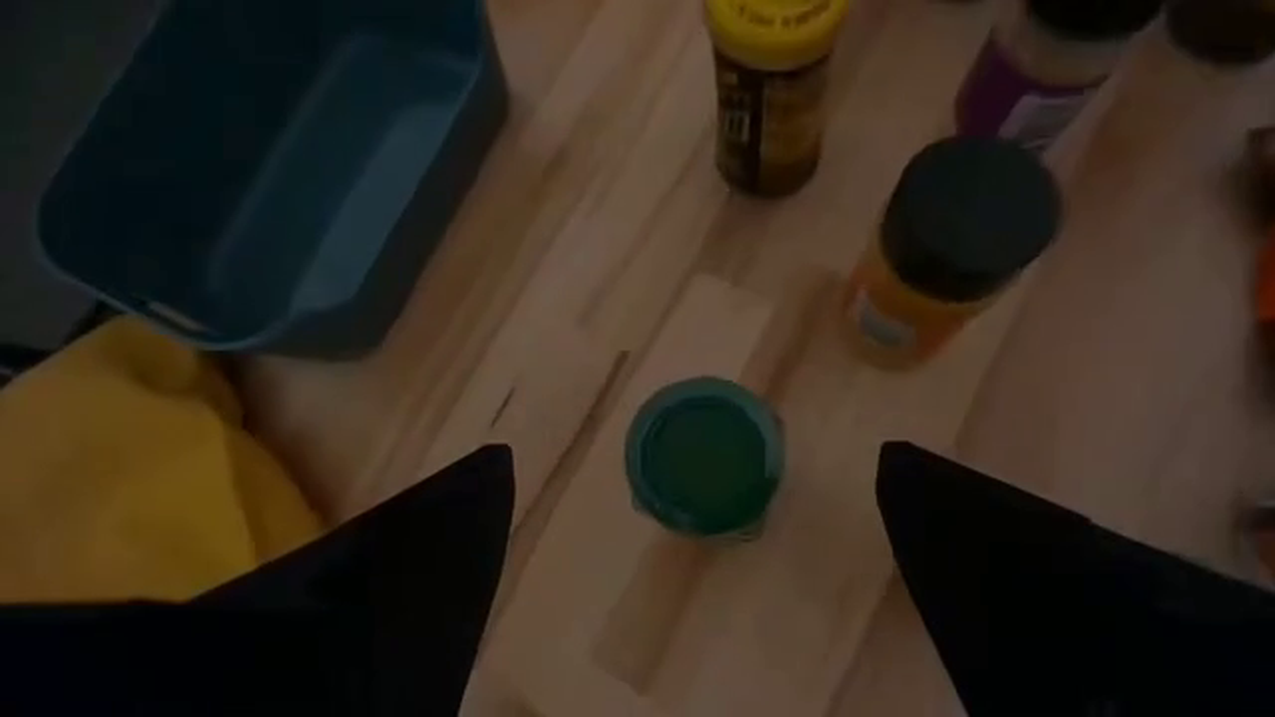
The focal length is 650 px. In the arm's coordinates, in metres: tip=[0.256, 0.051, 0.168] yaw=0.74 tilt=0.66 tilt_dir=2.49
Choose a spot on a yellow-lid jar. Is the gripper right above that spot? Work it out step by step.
Yellow-lid jar: pixel (769, 80)
Going straight down, the gripper lands at: (714, 510)
Gap right in the image ~ 0.023 m
Gap up in the image ~ 0.147 m
Image right, in the arm's axes = (cos(yaw), sin(yaw)) = (cos(0.74), sin(0.74)) = (0.738, 0.674)
Image up, in the arm's axes = (-sin(yaw), cos(yaw)) = (-0.674, 0.738)
Move = gap right * image right + gap up * image up = 0.023 * (0.738, 0.674) + 0.147 * (-0.674, 0.738) = (-0.082, 0.124) m
Target = tip + move = (0.256, 0.051) + (-0.082, 0.124) = (0.174, 0.175) m
Distance to move = sqrt((-0.082)**2 + 0.124**2) = 0.149 m
Lined up (within 0.02 m)? 0.149 >= 0.02, so no
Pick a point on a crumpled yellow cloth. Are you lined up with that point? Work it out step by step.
Crumpled yellow cloth: pixel (120, 478)
Going straight down, the gripper lands at: (714, 510)
Gap right in the image ~ -0.264 m
Gap up in the image ~ 0.021 m
Image right, in the arm's axes = (cos(yaw), sin(yaw)) = (cos(0.74), sin(0.74)) = (0.738, 0.674)
Image up, in the arm's axes = (-sin(yaw), cos(yaw)) = (-0.674, 0.738)
Move = gap right * image right + gap up * image up = -0.264 * (0.738, 0.674) + 0.021 * (-0.674, 0.738) = (-0.209, -0.162) m
Target = tip + move = (0.256, 0.051) + (-0.209, -0.162) = (0.047, -0.111) m
Distance to move = sqrt((-0.209)**2 + (-0.162)**2) = 0.264 m
Lined up (within 0.02 m)? 0.264 >= 0.02, so no
